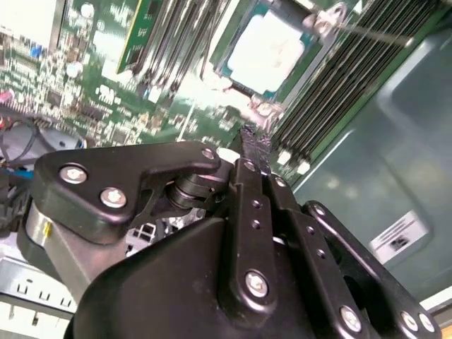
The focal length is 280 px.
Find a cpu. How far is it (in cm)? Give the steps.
Pixel: (277, 53)
Opposite edges: (246, 85), (285, 21)
Span in the image = √((285 − 246)² + (85 − 21)²) = 75 px
True span ≈ 4.9 cm
Depth = focal length × true span ÷ span in the image = 280 × 4.9 ÷ 75 = 18.3 cm
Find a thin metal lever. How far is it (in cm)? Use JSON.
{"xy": [367, 30], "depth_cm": 19.0}
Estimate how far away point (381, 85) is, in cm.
21.2
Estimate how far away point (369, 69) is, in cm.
20.5
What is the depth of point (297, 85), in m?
0.213
